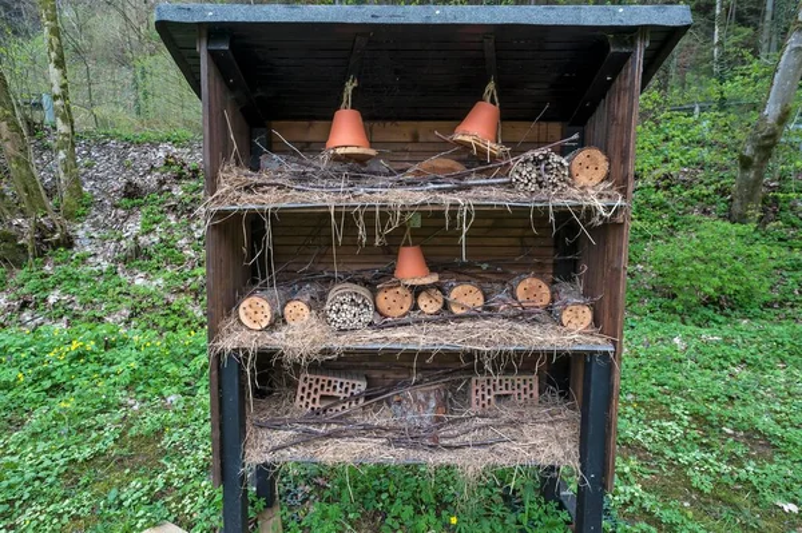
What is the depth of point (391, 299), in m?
2.57
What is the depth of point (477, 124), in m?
2.39
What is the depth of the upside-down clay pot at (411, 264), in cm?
258.2
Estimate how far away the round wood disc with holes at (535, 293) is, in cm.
261.3
